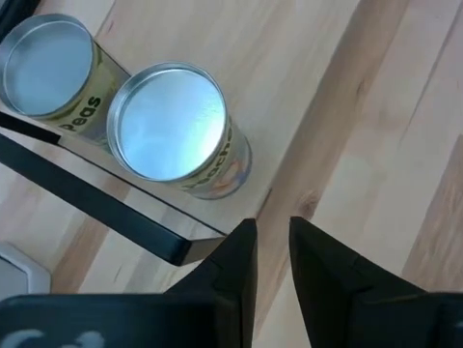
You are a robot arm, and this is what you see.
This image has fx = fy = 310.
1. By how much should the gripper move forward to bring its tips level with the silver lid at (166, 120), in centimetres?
Approximately 7.5 cm
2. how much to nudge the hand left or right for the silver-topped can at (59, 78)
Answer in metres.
0.121 m left
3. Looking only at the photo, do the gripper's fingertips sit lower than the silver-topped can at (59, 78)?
Yes
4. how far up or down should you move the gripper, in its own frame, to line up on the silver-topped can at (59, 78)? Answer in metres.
0.047 m up
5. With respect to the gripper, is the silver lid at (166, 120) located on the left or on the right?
Left
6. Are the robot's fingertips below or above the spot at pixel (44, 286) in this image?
Above
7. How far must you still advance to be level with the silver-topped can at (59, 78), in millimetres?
Approximately 98 mm
